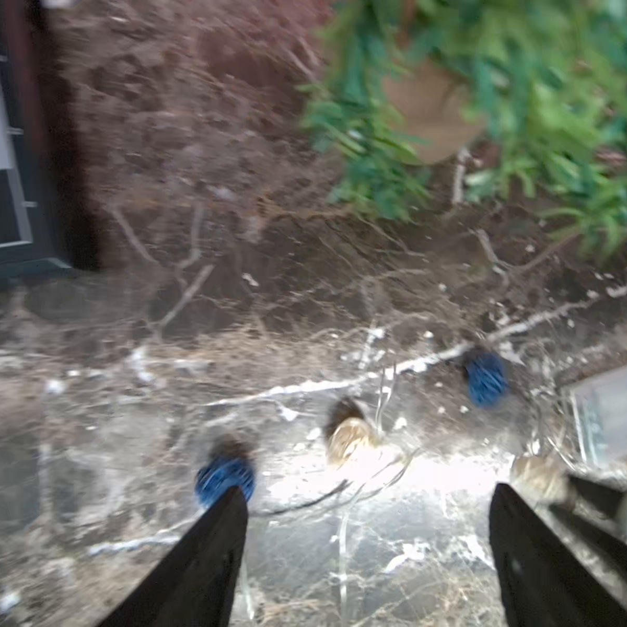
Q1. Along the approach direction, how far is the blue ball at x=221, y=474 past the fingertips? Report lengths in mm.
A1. around 75 mm

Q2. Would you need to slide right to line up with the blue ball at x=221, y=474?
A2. no

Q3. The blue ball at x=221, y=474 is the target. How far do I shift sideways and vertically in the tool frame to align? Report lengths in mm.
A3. left: 82 mm / down: 83 mm

